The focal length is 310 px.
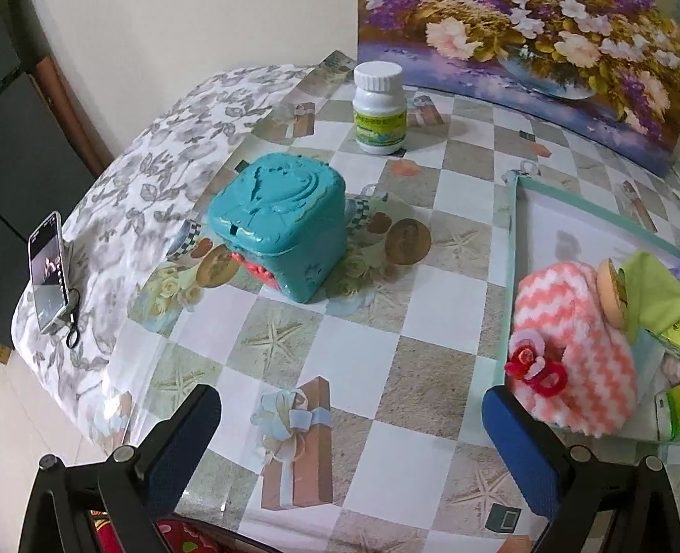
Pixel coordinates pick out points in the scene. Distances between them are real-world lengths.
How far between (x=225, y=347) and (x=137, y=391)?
0.325 feet

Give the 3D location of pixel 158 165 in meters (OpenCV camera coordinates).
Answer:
(-0.278, -0.174, 0.397)

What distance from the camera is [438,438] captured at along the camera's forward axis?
184 mm

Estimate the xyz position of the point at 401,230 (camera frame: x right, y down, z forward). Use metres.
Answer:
(0.056, -0.042, 0.279)

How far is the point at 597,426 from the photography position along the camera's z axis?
13.4 cm

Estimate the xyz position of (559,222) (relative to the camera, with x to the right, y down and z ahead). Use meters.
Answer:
(0.231, -0.062, 0.265)

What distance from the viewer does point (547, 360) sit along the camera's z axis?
168 millimetres

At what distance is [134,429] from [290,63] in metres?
0.692

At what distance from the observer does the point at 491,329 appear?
0.726 ft

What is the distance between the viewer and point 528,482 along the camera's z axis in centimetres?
6.2

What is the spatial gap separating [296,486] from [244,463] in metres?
0.042

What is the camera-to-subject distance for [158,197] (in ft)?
1.159

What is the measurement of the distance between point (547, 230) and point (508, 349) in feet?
0.548

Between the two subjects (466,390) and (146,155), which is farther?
(146,155)

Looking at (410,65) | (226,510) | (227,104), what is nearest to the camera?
(226,510)

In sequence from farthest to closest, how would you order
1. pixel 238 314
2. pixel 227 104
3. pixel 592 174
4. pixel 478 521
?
1. pixel 227 104
2. pixel 592 174
3. pixel 238 314
4. pixel 478 521

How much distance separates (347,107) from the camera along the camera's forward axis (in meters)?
0.408

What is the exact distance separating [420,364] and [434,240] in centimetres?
11.5

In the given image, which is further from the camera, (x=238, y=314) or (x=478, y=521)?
(x=238, y=314)

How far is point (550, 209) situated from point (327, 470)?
12.84 inches

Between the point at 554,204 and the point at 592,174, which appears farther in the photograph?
the point at 592,174

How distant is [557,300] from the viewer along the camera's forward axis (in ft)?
0.562

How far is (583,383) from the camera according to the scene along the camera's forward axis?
6.29 inches
